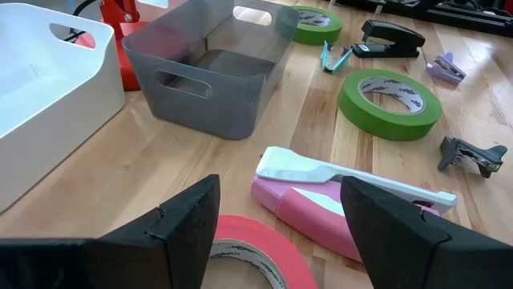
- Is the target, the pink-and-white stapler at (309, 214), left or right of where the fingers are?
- For alignment with the pink-and-white stapler at (309, 214), the direction of travel is right.
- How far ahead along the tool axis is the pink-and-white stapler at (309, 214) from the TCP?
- Only counting the approach direction, the pink-and-white stapler at (309, 214) is forward of the fingertip plane by 2.6 in.
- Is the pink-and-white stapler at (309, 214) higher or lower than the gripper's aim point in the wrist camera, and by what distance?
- To line the gripper up with the pink-and-white stapler at (309, 214) in its own frame, it must move 2.3 in down.
